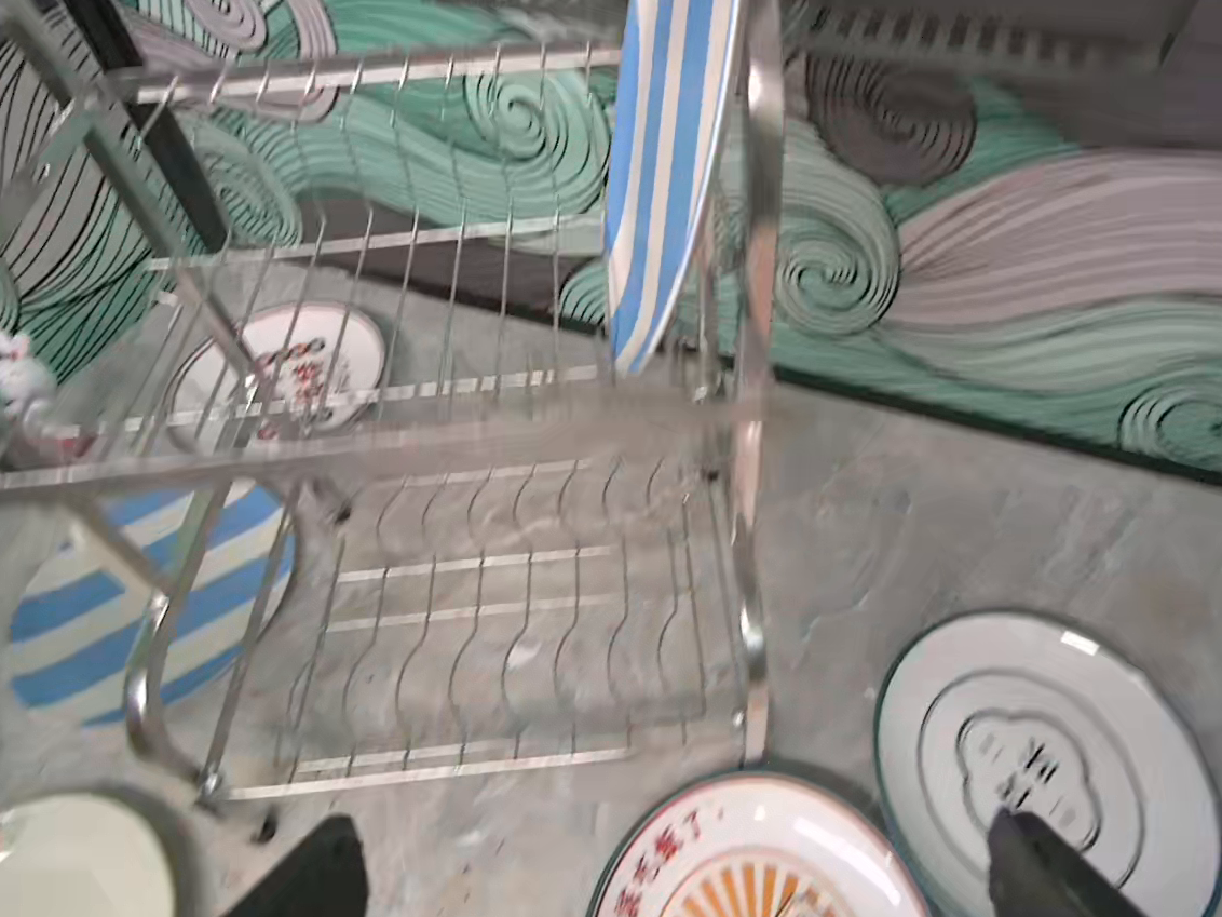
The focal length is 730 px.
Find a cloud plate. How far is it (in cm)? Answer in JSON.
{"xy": [1055, 763], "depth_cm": 45.9}
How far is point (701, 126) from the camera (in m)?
0.22
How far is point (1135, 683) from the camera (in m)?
0.47
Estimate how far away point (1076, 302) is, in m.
0.58
